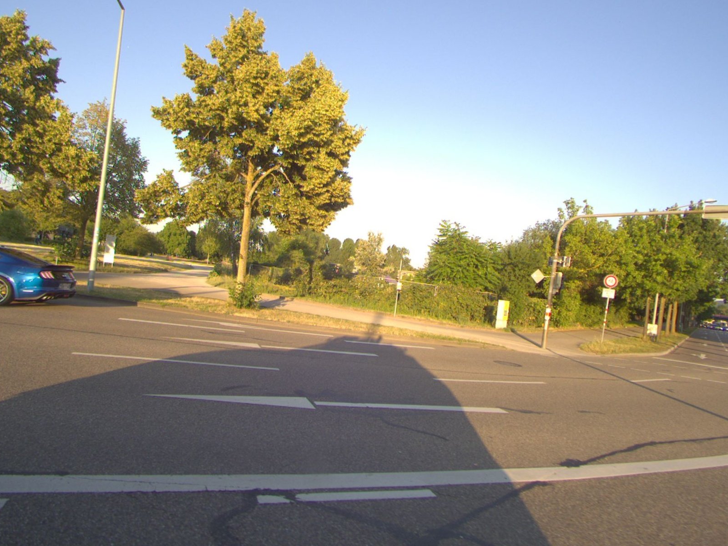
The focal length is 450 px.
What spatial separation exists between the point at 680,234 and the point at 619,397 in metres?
31.2

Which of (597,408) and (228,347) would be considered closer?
(597,408)

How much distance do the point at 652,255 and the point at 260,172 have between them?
25.8 metres

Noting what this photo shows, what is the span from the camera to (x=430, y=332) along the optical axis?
720 inches

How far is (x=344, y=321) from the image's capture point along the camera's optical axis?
17.9 meters

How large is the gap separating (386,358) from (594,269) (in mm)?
24094

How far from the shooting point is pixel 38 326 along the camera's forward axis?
27.6 ft

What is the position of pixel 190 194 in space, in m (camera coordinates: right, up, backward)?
(-6.33, 2.74, -16.35)

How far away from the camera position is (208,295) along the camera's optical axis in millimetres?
20163

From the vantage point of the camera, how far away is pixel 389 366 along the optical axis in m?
9.35

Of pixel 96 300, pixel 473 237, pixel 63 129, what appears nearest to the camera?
pixel 96 300

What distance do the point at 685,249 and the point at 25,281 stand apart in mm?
32283

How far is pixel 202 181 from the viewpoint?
16661 millimetres

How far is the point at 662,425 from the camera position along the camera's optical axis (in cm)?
728

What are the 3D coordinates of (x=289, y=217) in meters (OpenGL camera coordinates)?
(-2.77, 1.97, -16.69)

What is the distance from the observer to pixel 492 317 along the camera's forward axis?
26.7 metres

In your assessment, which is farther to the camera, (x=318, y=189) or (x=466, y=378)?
(x=318, y=189)

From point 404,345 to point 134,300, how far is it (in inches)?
345

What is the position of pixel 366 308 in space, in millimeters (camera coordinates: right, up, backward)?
(151, -1925, -24842)

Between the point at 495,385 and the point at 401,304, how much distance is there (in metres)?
17.9

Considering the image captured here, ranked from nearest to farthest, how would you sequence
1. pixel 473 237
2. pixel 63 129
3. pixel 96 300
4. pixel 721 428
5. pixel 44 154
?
pixel 721 428
pixel 96 300
pixel 63 129
pixel 44 154
pixel 473 237

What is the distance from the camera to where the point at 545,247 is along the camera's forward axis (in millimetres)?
29216

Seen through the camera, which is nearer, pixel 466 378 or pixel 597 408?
pixel 597 408
